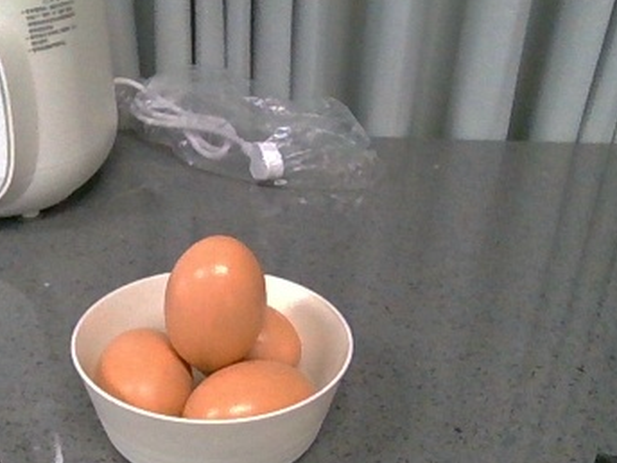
| the egg at 216,284 measured width (cm) | 4.1 |
